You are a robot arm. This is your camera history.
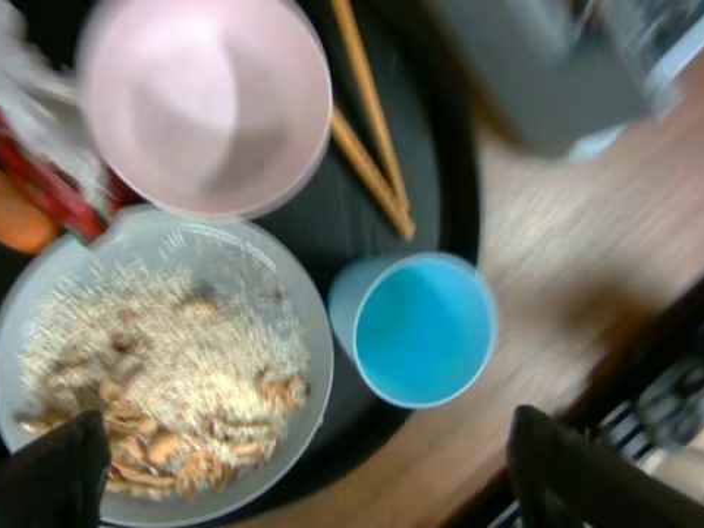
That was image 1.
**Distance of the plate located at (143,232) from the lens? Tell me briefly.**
24.9 centimeters from the camera.

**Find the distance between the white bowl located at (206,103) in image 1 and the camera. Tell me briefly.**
26.9 centimeters, roughly.

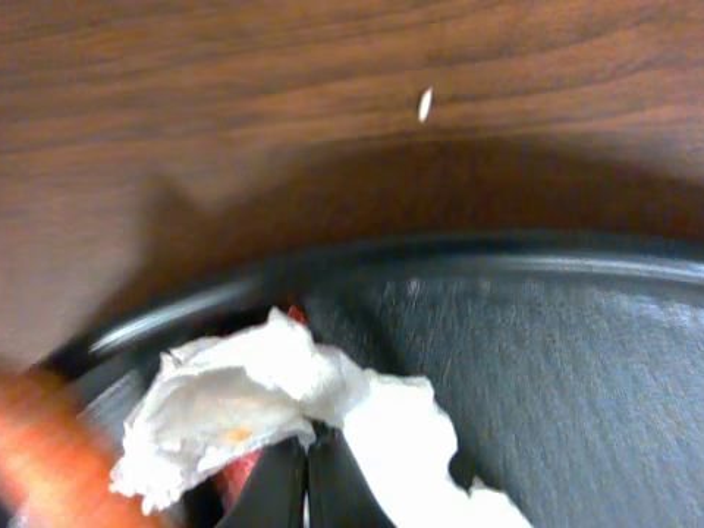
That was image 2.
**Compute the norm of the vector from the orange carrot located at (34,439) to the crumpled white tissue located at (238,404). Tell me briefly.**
Looks like 4.8 centimeters.

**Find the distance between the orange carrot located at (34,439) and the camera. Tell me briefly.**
9.7 centimeters, roughly.

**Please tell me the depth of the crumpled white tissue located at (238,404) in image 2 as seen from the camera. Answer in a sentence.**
I'd estimate 9.0 centimeters.

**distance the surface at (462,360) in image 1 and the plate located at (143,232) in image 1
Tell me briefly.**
About 18.5 centimeters.

